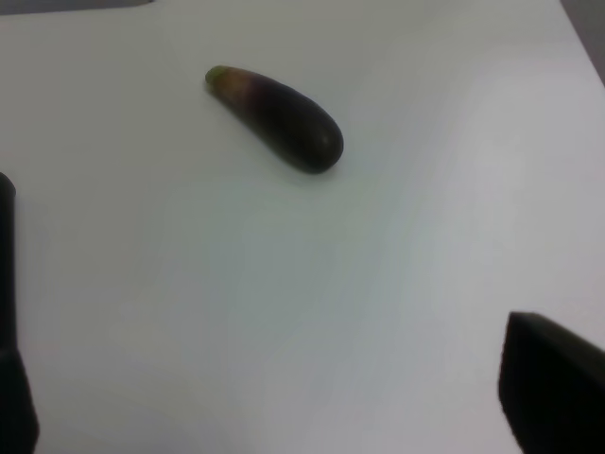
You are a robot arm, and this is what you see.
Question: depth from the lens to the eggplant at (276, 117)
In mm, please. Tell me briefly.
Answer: It's about 449 millimetres away.

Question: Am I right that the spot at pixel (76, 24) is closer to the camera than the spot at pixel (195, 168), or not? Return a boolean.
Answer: false

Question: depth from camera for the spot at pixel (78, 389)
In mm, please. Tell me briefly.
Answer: About 369 millimetres.

